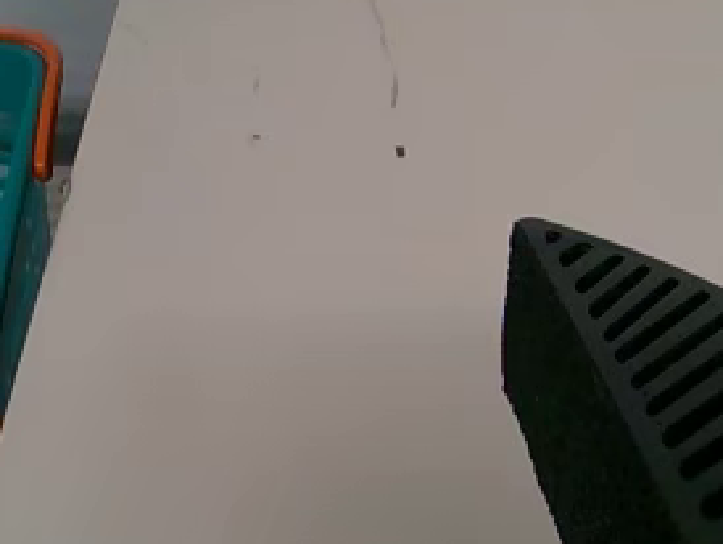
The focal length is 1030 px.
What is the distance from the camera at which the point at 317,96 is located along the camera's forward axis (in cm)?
42.5

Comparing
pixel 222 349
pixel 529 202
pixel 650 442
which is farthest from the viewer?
pixel 529 202

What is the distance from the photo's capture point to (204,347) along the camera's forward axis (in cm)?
34.4

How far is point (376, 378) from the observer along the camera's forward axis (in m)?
0.34

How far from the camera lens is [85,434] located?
1.054ft

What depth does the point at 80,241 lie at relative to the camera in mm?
370

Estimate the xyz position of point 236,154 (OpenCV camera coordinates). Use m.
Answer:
(-0.050, -0.046, 0.402)

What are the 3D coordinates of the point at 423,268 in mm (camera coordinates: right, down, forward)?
(22, -2, 370)

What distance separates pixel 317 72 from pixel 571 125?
10.7 centimetres

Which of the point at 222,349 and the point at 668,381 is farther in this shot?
the point at 222,349

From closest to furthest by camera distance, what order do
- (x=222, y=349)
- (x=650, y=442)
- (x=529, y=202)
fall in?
1. (x=650, y=442)
2. (x=222, y=349)
3. (x=529, y=202)

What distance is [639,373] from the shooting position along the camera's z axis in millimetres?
103

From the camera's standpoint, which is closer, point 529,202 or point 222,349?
point 222,349

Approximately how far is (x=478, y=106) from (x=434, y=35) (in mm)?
49

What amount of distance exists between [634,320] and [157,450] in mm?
235

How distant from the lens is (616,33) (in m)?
0.46

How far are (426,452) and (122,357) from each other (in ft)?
0.34

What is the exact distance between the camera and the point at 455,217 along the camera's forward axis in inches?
15.21

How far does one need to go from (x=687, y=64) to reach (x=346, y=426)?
233 millimetres

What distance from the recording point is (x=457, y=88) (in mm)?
431

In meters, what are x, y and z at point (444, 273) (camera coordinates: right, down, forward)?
(0.029, 0.000, 0.370)

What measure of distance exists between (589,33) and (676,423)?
0.39m

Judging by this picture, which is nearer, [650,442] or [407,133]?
[650,442]
